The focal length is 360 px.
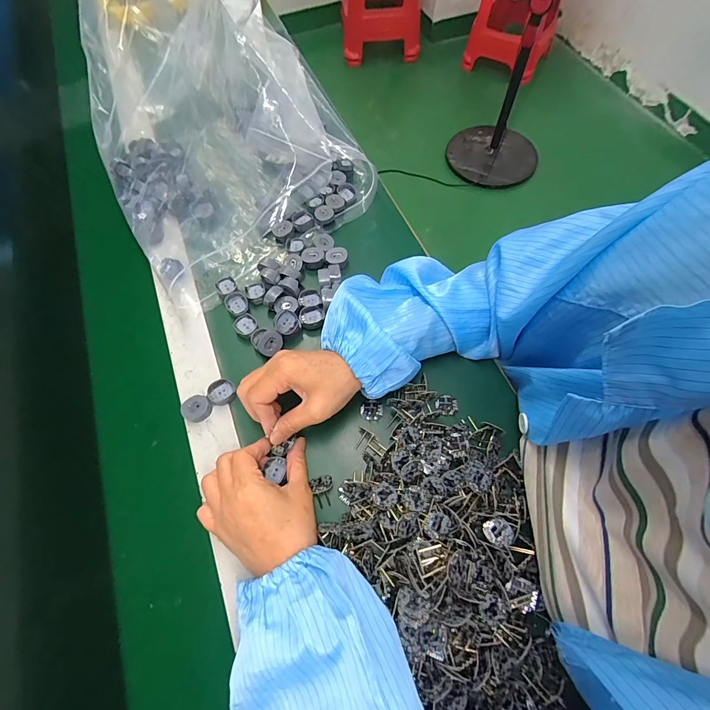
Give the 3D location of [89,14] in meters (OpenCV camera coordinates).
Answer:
(-0.367, -0.470, 0.496)

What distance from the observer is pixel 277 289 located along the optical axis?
0.432 meters

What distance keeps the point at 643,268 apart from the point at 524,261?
11.9cm

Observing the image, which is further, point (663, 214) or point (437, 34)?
point (437, 34)

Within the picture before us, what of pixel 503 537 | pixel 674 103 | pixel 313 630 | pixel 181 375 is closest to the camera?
pixel 313 630

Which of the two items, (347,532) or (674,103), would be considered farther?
(674,103)

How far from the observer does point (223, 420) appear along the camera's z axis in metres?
0.385

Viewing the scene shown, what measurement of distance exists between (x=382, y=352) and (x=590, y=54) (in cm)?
222.6

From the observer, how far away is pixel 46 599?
436 millimetres

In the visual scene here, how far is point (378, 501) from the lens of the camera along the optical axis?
1.064ft

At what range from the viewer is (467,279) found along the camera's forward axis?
0.387 meters

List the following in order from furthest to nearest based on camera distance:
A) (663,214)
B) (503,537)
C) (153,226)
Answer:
(153,226)
(503,537)
(663,214)

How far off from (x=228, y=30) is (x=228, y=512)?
49.2cm

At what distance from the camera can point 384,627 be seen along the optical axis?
0.266 m

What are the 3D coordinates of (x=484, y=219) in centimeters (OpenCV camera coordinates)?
(58.3, -60.9, 160.9)

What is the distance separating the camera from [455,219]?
1.606 meters

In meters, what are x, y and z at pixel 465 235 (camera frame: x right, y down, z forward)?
(0.515, -0.557, 1.677)

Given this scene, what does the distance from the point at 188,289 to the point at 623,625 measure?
0.502 m

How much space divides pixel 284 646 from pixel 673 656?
227 millimetres

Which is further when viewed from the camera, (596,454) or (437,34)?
(437,34)

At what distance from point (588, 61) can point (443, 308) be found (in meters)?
2.142

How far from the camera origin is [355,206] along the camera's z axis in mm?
510

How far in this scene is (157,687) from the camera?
0.298 m
